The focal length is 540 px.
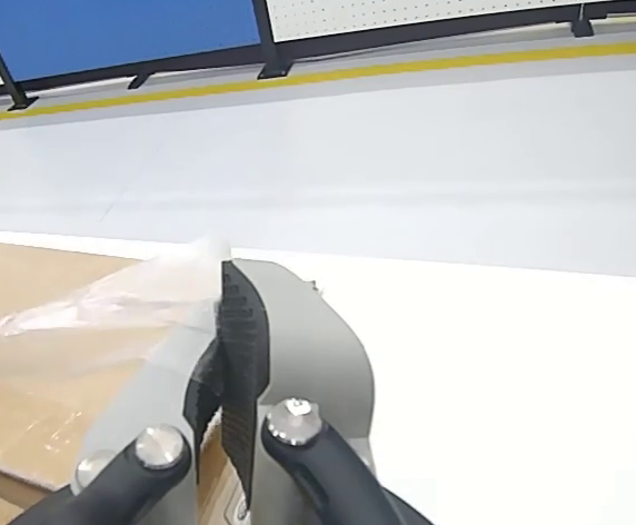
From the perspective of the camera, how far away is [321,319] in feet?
0.34

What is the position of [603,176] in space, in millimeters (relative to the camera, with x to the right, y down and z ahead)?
(741, -217, 1498)

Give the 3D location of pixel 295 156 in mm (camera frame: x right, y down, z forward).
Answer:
(-87, -352, 1882)

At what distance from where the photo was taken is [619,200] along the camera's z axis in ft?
4.64

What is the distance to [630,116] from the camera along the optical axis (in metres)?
1.68

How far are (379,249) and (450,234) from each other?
0.605 feet

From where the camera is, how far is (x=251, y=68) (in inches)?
99.42

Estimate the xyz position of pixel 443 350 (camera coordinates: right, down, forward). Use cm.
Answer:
(8.4, 6.4, 38.5)

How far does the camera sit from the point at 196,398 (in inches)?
3.87

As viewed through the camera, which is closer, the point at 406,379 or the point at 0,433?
the point at 0,433

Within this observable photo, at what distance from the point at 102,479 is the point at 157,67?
9.021 feet

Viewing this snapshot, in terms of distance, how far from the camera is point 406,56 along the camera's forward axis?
2.28m

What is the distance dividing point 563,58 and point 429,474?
205.4 cm

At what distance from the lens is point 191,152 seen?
2028 mm

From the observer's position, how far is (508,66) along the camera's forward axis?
6.745ft

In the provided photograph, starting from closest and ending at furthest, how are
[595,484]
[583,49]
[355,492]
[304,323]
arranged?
[355,492]
[304,323]
[595,484]
[583,49]

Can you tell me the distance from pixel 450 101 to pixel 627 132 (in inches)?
22.25

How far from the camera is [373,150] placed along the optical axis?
182.1 cm

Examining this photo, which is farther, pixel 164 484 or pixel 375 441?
pixel 375 441

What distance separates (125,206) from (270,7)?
1.12m

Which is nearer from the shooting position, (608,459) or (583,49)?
(608,459)

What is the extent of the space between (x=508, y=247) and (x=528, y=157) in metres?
0.40

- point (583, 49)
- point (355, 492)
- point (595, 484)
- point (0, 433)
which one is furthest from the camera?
point (583, 49)
